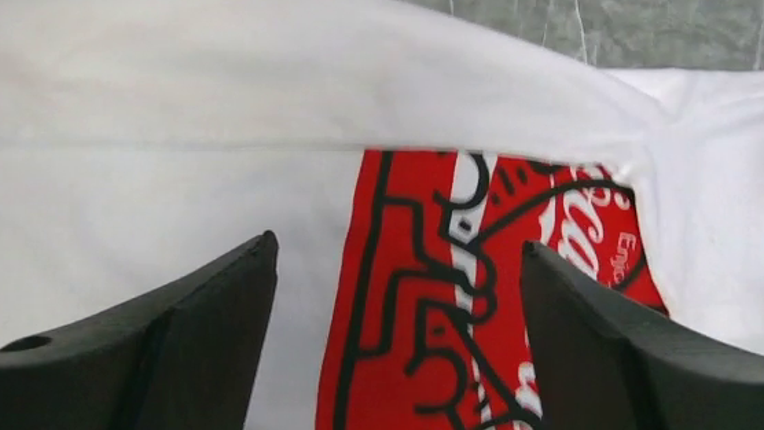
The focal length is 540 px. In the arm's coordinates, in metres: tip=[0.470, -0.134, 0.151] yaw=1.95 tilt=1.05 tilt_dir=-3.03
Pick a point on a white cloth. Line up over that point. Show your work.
White cloth: at (187, 99)
Spot straight below the gripper: (295, 247)
Error right in the image ~ -0.055 m
Error up in the image ~ 0.072 m
Image right, in the arm's axes = (cos(yaw), sin(yaw)) = (cos(1.95), sin(1.95)) = (-0.370, 0.929)
Image up, in the arm's axes = (-sin(yaw), cos(yaw)) = (-0.929, -0.370)
Move = error right * image right + error up * image up = -0.055 * (-0.370, 0.929) + 0.072 * (-0.929, -0.370) = (-0.047, -0.078) m
Goal = tip + move = (0.470, -0.134) + (-0.047, -0.078) = (0.423, -0.212) m
Length of the move = sqrt((-0.047)**2 + (-0.078)**2) = 0.091 m
Lined up to begin with (within 0.02 m)? 0.091 >= 0.02, so no
